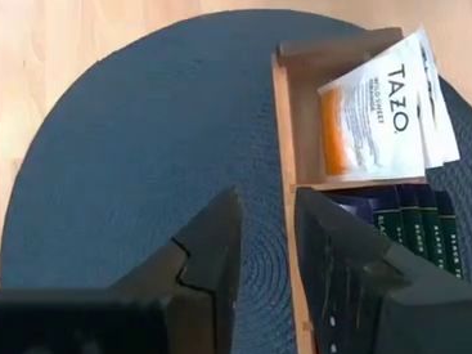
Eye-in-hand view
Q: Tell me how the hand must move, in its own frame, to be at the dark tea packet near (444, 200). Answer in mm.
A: 99 mm to the right; 42 mm down; 91 mm forward
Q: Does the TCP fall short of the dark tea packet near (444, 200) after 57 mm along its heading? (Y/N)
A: Y
